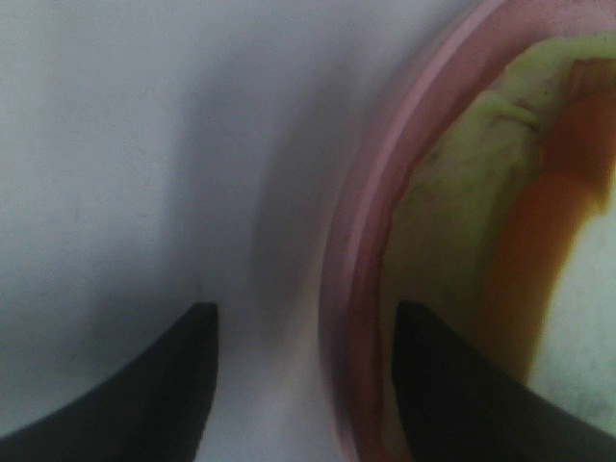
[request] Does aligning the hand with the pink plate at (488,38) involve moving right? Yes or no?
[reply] Yes
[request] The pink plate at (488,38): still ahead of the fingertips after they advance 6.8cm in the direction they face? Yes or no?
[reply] No
